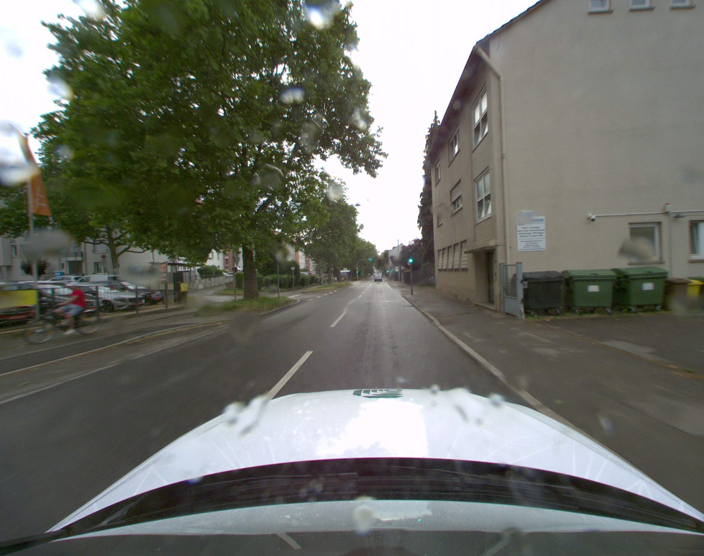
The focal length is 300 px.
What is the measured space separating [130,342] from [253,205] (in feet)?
21.9

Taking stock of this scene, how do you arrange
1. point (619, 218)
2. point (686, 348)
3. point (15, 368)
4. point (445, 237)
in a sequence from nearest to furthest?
point (686, 348) < point (15, 368) < point (619, 218) < point (445, 237)

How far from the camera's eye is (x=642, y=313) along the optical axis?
28.3 feet

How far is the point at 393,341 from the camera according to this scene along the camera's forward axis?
699 centimetres

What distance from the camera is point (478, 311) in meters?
10.9

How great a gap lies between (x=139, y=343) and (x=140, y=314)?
8630mm

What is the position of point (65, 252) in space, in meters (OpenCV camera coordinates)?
(-34.93, -3.13, 39.49)

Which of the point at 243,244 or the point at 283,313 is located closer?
the point at 283,313

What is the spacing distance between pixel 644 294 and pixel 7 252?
61538 millimetres

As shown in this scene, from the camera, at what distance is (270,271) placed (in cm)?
4372

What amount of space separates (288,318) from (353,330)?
389cm

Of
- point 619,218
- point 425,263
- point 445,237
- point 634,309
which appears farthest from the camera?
point 425,263

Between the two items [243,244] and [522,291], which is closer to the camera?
[522,291]

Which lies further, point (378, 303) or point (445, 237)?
point (445, 237)

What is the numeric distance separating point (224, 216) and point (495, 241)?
1029cm

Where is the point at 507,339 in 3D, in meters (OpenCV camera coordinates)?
(3.55, 1.38, 6.59)

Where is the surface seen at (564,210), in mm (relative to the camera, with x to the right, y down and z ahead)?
(7532, -2367, 10041)

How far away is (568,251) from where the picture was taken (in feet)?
33.0

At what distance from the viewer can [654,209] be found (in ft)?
32.0

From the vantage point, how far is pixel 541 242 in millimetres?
10160

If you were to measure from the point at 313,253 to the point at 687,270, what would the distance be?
3147 cm

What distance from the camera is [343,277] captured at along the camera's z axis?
6224cm

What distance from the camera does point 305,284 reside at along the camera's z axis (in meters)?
48.9
